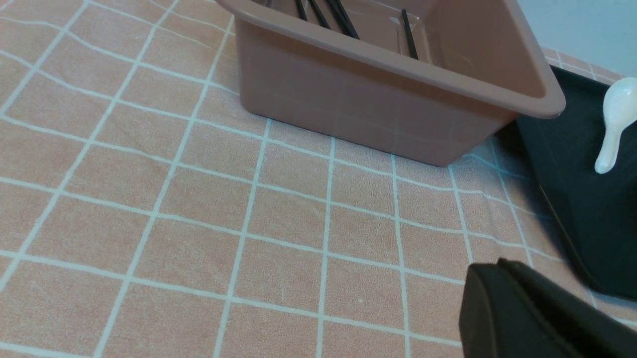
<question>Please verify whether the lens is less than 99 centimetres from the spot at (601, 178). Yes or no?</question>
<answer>yes</answer>
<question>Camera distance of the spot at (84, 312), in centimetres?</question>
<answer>19.3 centimetres</answer>
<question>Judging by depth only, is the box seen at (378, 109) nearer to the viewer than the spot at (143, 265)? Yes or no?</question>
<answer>no</answer>
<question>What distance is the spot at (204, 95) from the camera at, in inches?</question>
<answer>12.0 inches</answer>
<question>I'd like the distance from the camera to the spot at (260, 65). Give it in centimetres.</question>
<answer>26.6 centimetres</answer>
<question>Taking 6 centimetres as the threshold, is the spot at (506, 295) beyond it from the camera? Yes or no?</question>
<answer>yes</answer>
